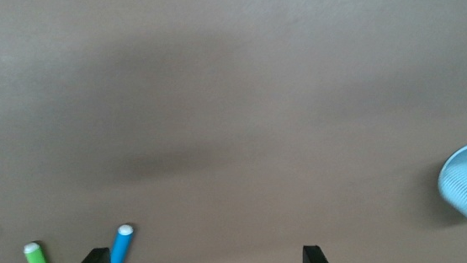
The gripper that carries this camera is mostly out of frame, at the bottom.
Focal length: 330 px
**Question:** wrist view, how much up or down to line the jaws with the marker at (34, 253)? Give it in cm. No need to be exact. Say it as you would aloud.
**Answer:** down by eleven centimetres

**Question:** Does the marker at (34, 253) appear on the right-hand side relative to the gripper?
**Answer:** no

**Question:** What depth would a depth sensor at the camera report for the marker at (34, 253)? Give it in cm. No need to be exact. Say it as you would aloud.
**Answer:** thirty-eight centimetres

